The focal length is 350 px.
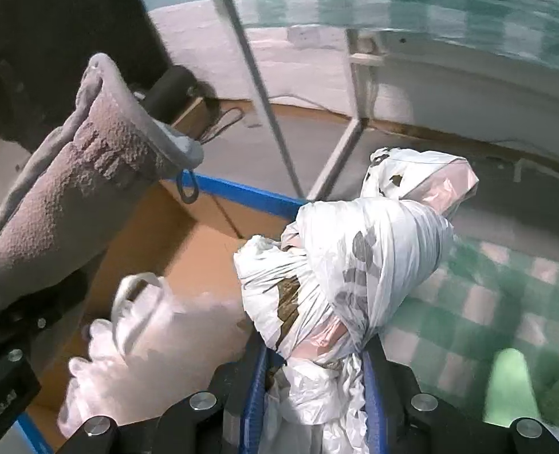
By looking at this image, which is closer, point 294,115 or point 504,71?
point 504,71

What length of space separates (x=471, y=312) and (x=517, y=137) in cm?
66.5

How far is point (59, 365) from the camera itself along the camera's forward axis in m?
0.31

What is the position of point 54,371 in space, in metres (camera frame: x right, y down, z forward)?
(-0.252, 0.151, 0.307)

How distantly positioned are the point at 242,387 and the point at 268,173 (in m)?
0.91

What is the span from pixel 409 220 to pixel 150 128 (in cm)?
9.0

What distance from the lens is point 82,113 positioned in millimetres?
116

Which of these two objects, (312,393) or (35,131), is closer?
(312,393)

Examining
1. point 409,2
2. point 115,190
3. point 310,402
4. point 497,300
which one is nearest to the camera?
point 310,402

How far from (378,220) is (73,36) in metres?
1.04

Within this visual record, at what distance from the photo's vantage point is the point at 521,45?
210 mm

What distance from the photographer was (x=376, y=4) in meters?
0.26

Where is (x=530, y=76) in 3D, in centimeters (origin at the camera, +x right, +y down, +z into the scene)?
(51.2, -32.8, 55.4)

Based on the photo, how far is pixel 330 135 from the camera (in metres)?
0.96

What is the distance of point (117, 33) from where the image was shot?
34.55 inches

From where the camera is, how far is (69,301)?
152mm

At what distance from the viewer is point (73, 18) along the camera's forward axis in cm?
72.8

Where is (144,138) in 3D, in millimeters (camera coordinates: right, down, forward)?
(-47, -31, 114)

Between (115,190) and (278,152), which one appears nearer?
(115,190)

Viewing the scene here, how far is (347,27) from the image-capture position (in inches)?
11.55

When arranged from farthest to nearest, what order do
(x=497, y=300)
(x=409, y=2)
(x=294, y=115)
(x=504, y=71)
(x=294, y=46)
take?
1. (x=294, y=115)
2. (x=294, y=46)
3. (x=504, y=71)
4. (x=497, y=300)
5. (x=409, y=2)

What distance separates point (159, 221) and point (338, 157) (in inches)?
22.85

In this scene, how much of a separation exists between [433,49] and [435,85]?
0.341 ft
